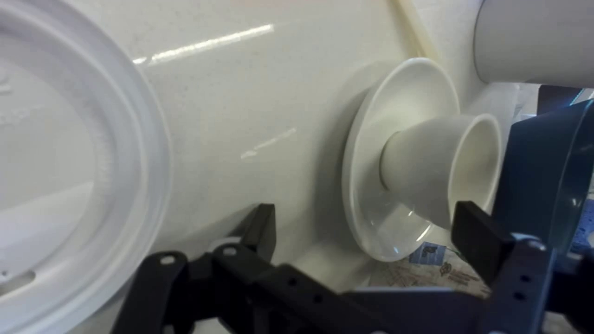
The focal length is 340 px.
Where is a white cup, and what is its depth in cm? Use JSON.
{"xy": [440, 163], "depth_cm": 16.6}
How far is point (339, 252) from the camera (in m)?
0.204
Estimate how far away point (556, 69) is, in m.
0.243
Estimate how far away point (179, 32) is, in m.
0.116
